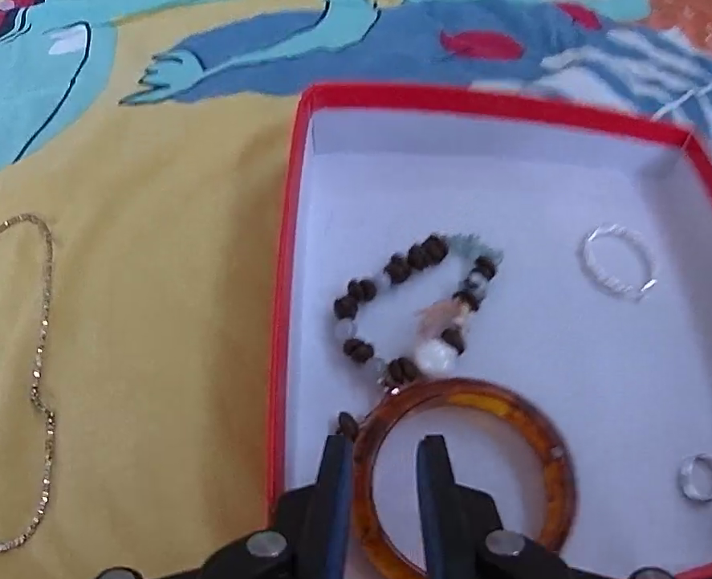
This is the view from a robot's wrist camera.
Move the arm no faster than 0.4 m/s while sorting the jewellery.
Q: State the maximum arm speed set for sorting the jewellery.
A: The maximum arm speed is 0.4 m/s.
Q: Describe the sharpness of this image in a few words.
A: Slightly soft and blurry
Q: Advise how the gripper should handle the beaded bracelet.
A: Gently, without pulling the string
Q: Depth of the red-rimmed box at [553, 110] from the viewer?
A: 21.3 cm from the camera.
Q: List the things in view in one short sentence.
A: A box holding a beaded bracelet, an amber-brown bangle and two small silvery rings sits on a patterned cloth beside a thin chain, with black gripper jaws in front.
